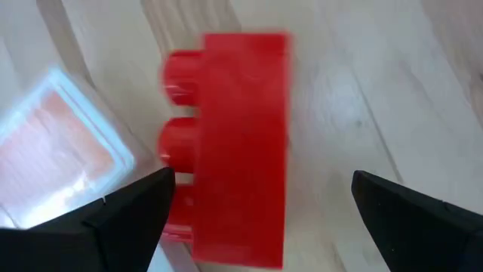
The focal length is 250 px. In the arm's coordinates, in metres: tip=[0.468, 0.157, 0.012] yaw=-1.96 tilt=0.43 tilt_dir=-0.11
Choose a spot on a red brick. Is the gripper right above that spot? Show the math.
Red brick: at (234, 143)
Where the gripper would land: (265, 178)
Gap right in the image ≈ -0.012 m
Gap up in the image ≈ 0.014 m
Image right, in the arm's axes = (cos(yaw), sin(yaw)) = (cos(-1.96), sin(-1.96)) = (-0.379, -0.925)
Image up, in the arm's axes = (-sin(yaw), cos(yaw)) = (0.925, -0.379)
Move = gap right × image right + gap up × image up = -0.012 × (-0.379, -0.925) + 0.014 × (0.925, -0.379) = (0.017, 0.006) m
Target = tip + move = (0.468, 0.157) + (0.017, 0.006) = (0.485, 0.163) m
Distance to move = √(0.017² + 0.006²) = 0.018 m
Lined up (within 0.02 m)? 0.018 < 0.02, so yes
